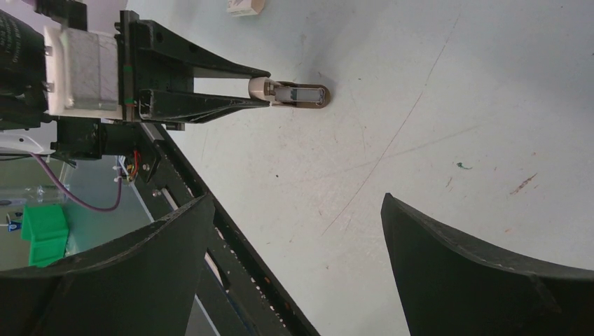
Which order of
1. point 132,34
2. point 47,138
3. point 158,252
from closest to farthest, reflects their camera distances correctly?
point 158,252 < point 132,34 < point 47,138

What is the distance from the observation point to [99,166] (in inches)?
28.68

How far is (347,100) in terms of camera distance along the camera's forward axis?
0.338m

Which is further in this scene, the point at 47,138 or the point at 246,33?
the point at 47,138

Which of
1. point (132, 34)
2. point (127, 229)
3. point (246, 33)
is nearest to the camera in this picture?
point (132, 34)

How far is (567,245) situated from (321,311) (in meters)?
0.247

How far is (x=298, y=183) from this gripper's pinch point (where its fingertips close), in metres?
0.229

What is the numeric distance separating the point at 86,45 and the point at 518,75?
12.12 inches

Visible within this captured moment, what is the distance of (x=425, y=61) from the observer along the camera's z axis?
11.34 inches

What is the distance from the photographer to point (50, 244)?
0.825 meters

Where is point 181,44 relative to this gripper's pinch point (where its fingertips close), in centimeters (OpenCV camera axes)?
(-9.1, -11.4, 8.7)

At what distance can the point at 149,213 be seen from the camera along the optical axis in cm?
58.4

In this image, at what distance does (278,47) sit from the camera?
398mm

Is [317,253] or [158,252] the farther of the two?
[317,253]

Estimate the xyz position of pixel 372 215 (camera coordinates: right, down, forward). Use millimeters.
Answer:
(77, 51, 319)

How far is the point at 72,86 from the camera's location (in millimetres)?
164

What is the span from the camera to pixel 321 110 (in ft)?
1.177

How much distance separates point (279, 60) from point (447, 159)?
0.242 meters

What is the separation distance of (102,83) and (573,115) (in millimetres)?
325

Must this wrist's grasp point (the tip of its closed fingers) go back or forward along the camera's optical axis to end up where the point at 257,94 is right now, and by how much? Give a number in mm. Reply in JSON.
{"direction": "forward", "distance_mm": 138}

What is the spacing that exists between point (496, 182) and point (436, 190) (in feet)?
0.162

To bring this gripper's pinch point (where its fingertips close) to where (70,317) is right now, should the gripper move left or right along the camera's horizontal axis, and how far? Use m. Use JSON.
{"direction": "left", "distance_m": 0.042}

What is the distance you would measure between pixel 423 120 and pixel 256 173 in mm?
230

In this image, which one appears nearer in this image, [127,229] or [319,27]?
[319,27]

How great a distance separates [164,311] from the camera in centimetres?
9.5

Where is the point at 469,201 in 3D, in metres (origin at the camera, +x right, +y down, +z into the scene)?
(0.150, 0.030, 0.265)

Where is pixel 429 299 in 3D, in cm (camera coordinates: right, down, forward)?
(4.1, 4.2, 9.6)
